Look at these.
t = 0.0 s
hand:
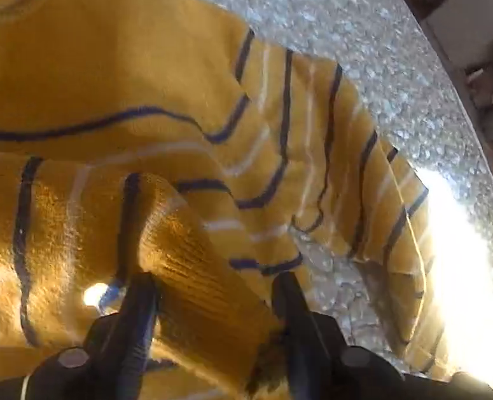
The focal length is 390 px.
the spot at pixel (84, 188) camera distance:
128 mm
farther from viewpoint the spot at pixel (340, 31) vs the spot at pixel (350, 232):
the spot at pixel (340, 31)
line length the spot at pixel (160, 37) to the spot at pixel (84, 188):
144 mm
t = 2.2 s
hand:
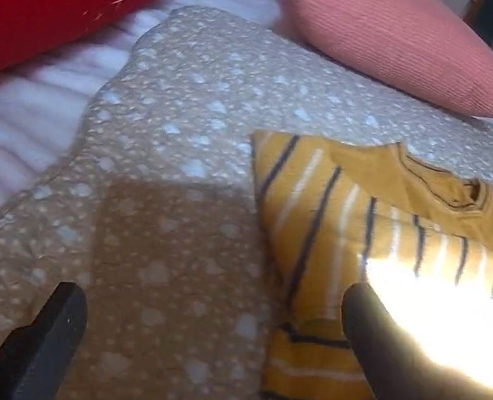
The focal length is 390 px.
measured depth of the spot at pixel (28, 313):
156 mm
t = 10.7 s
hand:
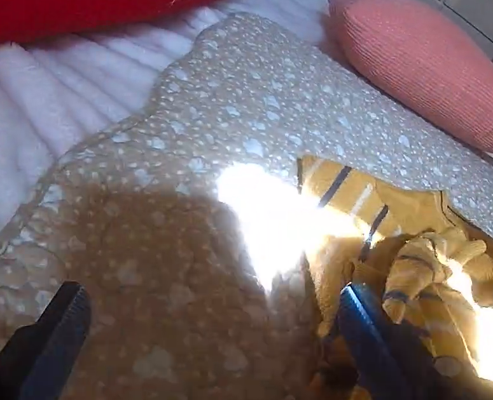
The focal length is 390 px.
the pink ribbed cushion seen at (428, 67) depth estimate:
488 mm
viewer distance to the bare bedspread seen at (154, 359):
149 mm
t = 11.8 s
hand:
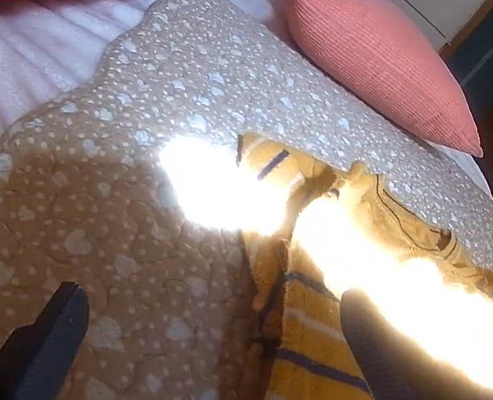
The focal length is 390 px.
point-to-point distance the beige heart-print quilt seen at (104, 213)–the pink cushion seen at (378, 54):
477 mm
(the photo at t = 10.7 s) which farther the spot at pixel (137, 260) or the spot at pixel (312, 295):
the spot at pixel (312, 295)
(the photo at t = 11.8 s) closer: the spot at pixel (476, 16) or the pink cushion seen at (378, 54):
the pink cushion seen at (378, 54)
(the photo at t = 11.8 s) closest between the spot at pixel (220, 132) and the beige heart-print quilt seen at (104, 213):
the beige heart-print quilt seen at (104, 213)
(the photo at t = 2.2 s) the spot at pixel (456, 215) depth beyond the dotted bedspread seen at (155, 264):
138 mm
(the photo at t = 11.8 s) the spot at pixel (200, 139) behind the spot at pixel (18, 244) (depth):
131 mm
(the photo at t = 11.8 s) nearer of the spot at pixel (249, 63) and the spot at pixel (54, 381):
the spot at pixel (54, 381)
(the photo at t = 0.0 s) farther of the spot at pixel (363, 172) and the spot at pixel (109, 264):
the spot at pixel (363, 172)
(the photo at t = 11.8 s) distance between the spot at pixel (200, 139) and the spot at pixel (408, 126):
456 mm
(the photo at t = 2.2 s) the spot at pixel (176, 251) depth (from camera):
214 mm
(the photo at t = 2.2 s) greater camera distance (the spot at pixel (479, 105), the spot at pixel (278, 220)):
the spot at pixel (479, 105)
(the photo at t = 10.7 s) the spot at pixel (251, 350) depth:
173 mm
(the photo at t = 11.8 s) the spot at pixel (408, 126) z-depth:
609 mm
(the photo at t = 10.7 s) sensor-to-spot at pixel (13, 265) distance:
144 mm
